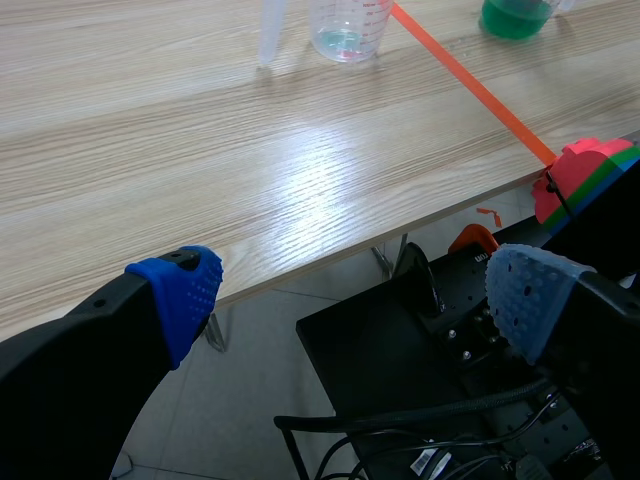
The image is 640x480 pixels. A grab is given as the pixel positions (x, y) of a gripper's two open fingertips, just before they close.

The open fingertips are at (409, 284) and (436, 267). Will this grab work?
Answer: Yes

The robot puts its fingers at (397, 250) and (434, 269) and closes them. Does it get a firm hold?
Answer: Yes

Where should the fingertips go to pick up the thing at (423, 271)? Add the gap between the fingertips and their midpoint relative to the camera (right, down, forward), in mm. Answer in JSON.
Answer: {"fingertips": [[405, 282], [437, 263]], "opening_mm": 52, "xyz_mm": [130, 33, 521]}

